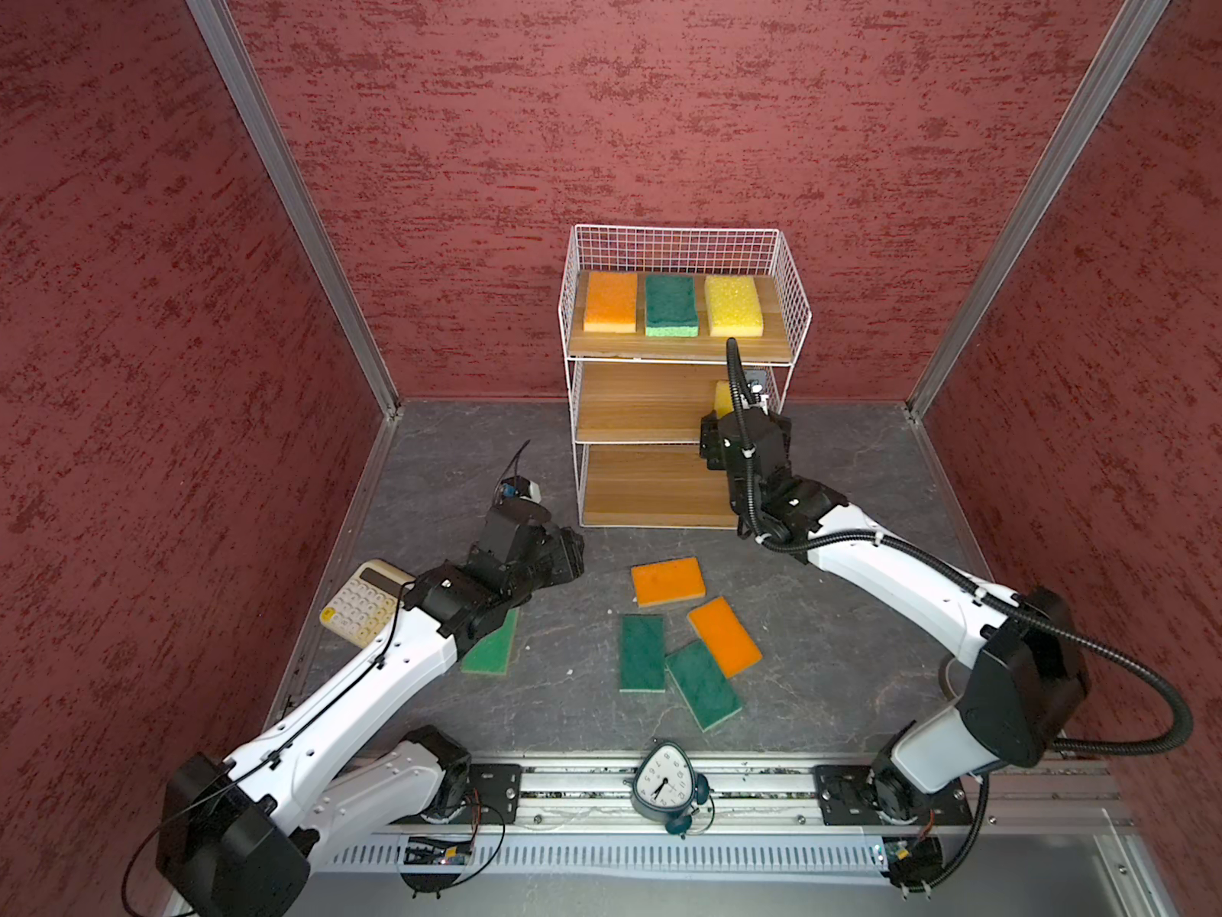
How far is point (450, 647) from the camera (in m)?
0.521
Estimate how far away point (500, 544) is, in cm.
58.3
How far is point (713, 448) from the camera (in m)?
0.727
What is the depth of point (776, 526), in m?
0.575
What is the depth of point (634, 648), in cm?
87.6
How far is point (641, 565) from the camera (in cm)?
96.4
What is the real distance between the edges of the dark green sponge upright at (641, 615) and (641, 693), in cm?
11.7
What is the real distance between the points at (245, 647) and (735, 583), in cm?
76.6
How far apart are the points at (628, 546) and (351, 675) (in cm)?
58.7
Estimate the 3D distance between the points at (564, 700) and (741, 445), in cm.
50.6
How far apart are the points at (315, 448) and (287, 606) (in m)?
0.275
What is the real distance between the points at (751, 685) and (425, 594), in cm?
54.8
